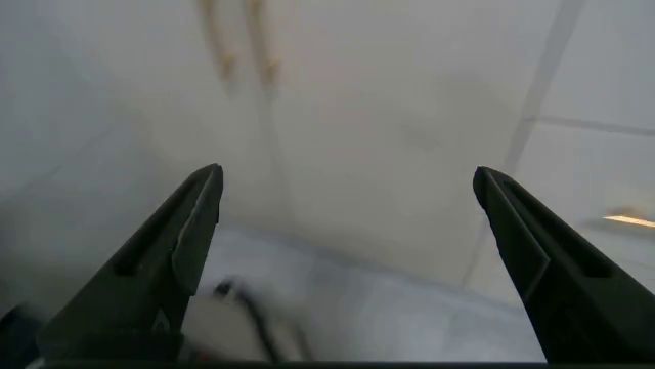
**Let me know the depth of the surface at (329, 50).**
The surface at (329, 50) sits about 43.8 cm away.

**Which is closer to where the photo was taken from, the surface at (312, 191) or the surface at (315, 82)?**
I'd say the surface at (315, 82).

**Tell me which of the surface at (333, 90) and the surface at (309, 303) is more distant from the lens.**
The surface at (309, 303) is the farther one.

